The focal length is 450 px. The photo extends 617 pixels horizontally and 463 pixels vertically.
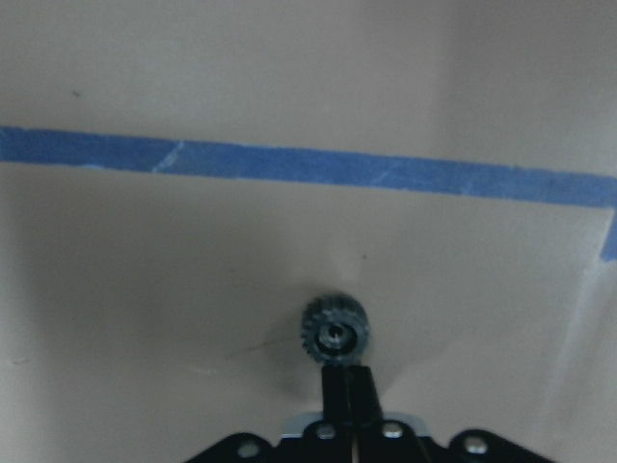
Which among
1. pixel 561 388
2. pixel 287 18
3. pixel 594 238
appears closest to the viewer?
pixel 287 18

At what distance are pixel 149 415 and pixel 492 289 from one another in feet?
0.416

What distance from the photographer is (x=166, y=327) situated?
0.484 feet

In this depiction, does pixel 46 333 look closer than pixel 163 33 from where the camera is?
No

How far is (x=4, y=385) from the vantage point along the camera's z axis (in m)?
0.154

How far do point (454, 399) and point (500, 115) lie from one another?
0.100m

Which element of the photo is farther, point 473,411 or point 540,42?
point 473,411

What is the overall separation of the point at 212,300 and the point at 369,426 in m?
0.062

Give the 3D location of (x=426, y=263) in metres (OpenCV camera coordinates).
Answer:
(0.037, 0.010, 0.141)

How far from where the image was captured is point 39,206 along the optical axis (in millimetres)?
132

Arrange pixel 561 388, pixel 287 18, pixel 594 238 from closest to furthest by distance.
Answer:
pixel 287 18, pixel 594 238, pixel 561 388

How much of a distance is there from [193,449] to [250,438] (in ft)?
0.230

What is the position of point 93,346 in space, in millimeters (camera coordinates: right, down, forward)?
(-73, 38, 150)

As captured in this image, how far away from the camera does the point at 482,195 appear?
0.134 m

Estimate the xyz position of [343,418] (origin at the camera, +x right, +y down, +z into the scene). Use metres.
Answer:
(0.009, 0.049, 0.118)

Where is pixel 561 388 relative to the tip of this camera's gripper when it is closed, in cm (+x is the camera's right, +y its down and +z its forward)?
(7.8, -0.2, 0.0)

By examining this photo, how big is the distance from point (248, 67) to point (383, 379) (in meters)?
0.111

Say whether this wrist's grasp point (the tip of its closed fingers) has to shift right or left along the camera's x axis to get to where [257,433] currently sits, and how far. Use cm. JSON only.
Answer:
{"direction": "left", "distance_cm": 2.6}

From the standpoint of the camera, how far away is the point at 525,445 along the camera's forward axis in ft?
0.558

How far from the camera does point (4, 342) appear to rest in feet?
0.486

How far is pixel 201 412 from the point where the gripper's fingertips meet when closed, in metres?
0.052

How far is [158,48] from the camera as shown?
0.117 m

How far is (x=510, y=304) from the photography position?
14.7 centimetres

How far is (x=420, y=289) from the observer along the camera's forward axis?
0.474 ft

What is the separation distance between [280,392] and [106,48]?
0.120 m

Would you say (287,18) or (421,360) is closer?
(287,18)
